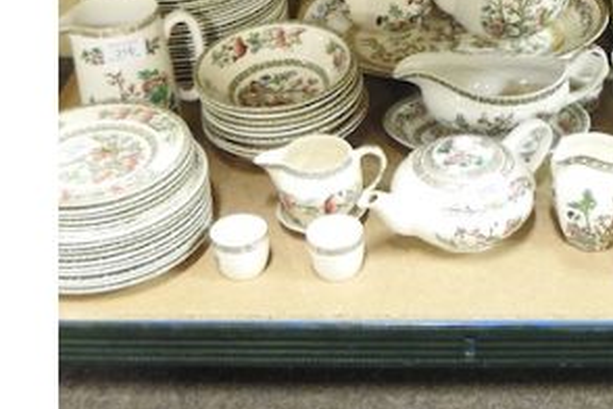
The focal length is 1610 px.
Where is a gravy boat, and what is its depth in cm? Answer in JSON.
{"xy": [501, 86], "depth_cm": 156.9}
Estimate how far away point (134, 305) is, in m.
1.423
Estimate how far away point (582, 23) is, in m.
1.664
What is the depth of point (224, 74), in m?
1.592
